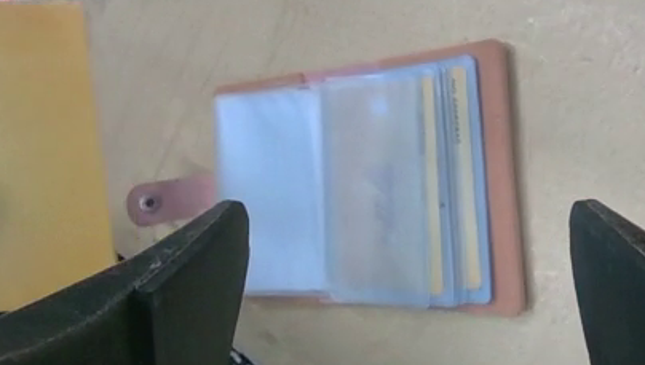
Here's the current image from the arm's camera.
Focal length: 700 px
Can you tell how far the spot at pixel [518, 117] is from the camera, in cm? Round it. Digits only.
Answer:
25
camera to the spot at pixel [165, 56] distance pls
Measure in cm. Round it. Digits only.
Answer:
39
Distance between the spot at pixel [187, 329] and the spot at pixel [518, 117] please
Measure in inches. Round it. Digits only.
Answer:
7
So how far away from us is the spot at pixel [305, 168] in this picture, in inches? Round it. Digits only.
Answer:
12
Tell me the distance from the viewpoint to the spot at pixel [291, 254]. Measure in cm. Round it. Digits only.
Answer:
32
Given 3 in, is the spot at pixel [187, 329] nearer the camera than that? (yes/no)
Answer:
No.
